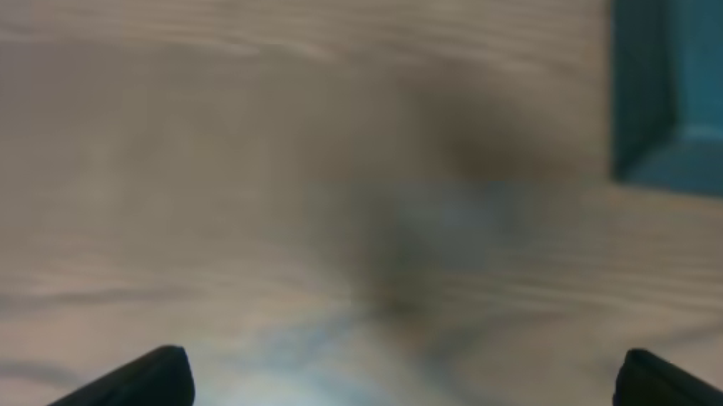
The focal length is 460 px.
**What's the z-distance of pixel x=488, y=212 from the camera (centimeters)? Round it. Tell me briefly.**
Seen from the camera, pixel x=488, y=212 lies at a depth of 31 centimeters.

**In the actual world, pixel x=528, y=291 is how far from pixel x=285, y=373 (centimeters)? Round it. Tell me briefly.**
The straight-line distance between pixel x=528, y=291 and pixel x=285, y=373 is 16 centimeters.

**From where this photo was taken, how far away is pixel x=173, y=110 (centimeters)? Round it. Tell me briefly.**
The camera sees pixel x=173, y=110 at a depth of 34 centimeters.

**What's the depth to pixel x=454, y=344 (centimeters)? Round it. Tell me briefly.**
The distance between the lens and pixel x=454, y=344 is 29 centimeters.

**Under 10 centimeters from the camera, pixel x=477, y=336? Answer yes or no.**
no

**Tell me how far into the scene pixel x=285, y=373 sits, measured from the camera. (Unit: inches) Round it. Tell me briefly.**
The camera sees pixel x=285, y=373 at a depth of 11 inches.

